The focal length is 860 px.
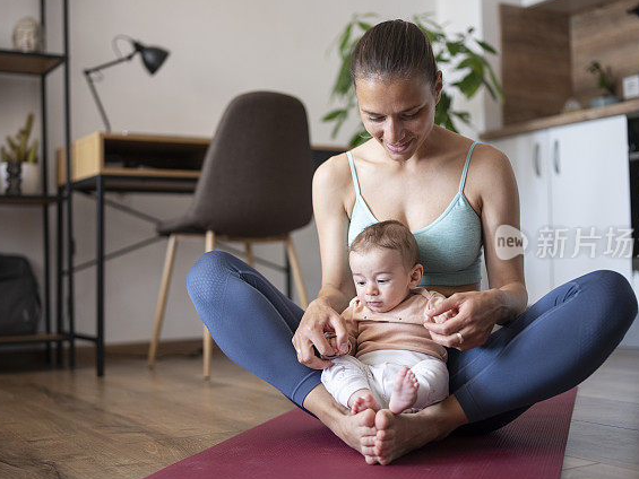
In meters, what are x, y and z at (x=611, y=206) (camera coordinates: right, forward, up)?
(1.25, 3.72, 0.14)

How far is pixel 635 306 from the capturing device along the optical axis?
57.0 inches

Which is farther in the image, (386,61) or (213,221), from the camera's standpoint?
(213,221)

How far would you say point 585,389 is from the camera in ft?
7.94

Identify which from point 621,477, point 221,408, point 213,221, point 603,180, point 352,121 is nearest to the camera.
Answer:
point 621,477

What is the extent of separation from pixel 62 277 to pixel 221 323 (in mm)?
2234

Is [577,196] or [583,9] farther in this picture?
[583,9]

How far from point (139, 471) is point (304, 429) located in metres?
0.41

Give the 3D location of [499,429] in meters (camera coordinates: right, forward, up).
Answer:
(0.36, 1.75, -0.39)

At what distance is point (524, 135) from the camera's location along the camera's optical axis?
412 cm

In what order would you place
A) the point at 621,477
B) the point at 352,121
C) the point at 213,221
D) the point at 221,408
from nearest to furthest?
the point at 621,477
the point at 221,408
the point at 213,221
the point at 352,121

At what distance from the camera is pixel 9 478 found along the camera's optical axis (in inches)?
56.9

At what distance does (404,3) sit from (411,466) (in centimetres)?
366

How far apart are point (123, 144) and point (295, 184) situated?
0.75 m

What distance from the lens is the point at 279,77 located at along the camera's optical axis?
13.9ft

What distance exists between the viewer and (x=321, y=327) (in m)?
1.43

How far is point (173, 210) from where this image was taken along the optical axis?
3863 mm

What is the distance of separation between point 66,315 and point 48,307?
13cm

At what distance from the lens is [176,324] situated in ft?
12.8

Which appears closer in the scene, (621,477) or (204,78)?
(621,477)

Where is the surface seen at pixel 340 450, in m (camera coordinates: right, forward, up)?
(0.04, 1.54, -0.38)

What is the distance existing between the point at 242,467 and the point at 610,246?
8.81 ft

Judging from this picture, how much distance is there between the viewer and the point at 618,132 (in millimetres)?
3699
